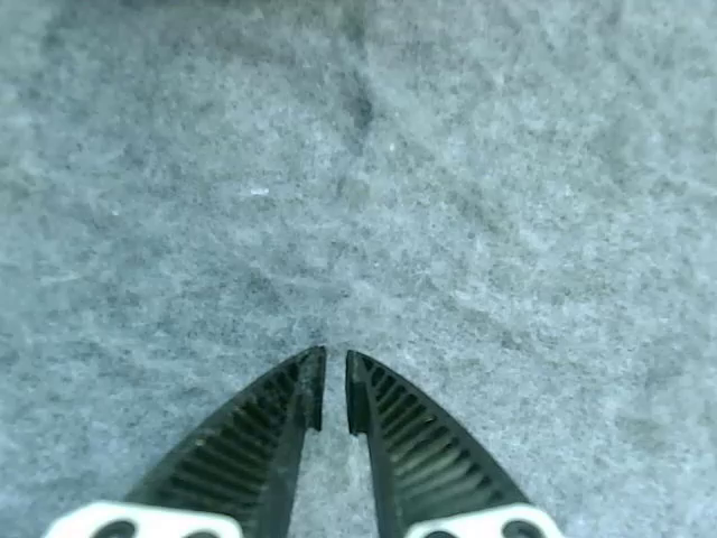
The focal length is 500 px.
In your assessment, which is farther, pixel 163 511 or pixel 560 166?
pixel 560 166

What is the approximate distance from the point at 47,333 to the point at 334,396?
7.3 cm

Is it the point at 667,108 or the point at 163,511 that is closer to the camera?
the point at 163,511

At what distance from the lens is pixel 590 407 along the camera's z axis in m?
0.14

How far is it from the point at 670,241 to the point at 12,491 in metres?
0.18

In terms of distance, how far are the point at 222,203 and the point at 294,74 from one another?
41 mm

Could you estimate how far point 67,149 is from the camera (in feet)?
0.43

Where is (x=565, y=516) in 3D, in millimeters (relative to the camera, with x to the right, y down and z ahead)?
(51, 65, 134)

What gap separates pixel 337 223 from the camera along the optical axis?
135 millimetres

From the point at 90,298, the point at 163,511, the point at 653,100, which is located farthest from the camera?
the point at 653,100

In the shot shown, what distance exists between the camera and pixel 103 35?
0.14 m

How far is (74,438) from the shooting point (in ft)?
0.41

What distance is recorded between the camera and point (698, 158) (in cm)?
14.7

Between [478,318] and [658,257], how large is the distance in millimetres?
55

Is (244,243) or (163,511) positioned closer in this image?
(163,511)

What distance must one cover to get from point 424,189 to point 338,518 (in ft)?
0.29

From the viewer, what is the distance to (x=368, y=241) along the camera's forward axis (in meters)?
0.14

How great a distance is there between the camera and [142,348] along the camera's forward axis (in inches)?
5.02

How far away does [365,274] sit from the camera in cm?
13.4

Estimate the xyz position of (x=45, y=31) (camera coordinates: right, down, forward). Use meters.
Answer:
(-0.087, -0.063, 0.134)

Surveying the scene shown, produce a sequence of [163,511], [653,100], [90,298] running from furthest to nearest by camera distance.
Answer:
[653,100], [90,298], [163,511]

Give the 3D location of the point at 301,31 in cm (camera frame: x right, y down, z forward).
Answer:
(-1.9, -6.6, 14.1)

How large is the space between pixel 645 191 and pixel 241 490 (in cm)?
13.1
